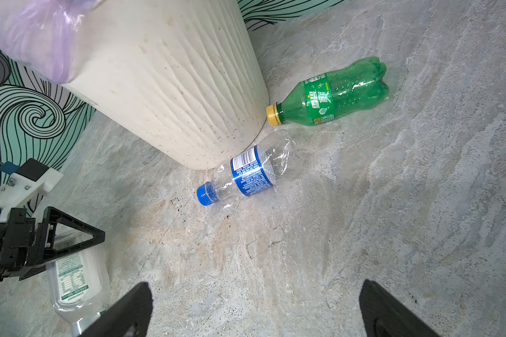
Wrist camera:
Q1. To reach the green yellow-capped bottle at (x=331, y=97) from the image centre, should the gripper move towards or away from the image's right edge?
(A) away from (B) towards
A1. (B)

Q2. Which way should the cream ribbed bin at (x=171, y=80) slide to reach the farther side edge of the photo, left or right?
(A) right (B) left
A2. (A)

Q3. To come at the green yellow-capped bottle at (x=331, y=97) from its side facing the gripper, should you approach it from its left or right, in the camera's view?
(A) right (B) left
A3. (B)

